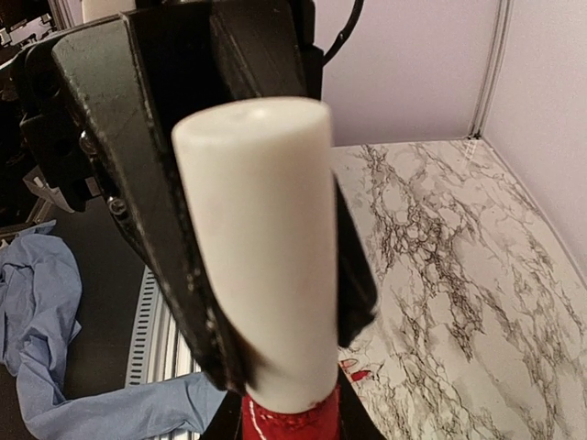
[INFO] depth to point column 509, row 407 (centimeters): 32
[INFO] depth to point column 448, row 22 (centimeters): 60
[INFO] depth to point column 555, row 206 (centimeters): 53
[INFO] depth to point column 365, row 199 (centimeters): 62
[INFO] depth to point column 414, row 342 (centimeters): 41
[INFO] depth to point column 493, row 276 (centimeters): 47
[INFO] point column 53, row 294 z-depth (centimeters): 46
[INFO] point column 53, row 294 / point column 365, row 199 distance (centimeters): 63
